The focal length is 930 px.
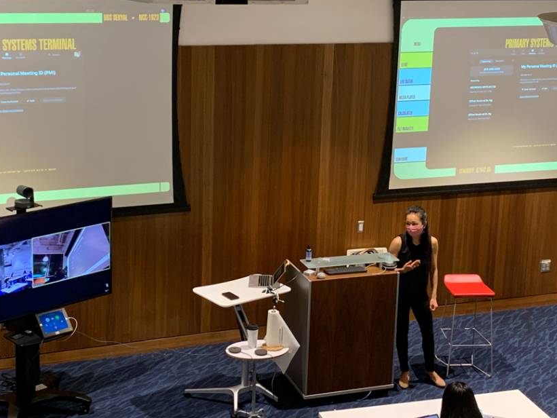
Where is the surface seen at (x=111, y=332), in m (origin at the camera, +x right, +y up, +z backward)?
(-1.24, -0.92, -6.91)

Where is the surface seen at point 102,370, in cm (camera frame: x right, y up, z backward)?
(-128, -117, -672)

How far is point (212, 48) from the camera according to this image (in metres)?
6.63

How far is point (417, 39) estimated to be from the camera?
715 centimetres

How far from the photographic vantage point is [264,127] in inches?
272

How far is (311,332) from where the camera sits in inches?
246

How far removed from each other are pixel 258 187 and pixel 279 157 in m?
0.28

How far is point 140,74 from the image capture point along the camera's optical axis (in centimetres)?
648

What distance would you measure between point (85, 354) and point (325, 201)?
7.05 feet

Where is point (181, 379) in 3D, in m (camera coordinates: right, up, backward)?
(-0.69, -1.22, -6.63)

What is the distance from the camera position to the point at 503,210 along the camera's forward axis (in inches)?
307

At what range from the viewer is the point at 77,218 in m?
5.91

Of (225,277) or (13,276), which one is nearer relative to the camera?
(13,276)

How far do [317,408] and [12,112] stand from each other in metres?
2.85

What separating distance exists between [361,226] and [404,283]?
929 mm

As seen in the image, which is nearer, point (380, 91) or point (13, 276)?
point (13, 276)

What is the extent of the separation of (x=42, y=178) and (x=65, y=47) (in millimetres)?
907

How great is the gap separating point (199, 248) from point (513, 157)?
8.99 ft

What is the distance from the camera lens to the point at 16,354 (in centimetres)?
588

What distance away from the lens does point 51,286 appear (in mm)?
5875
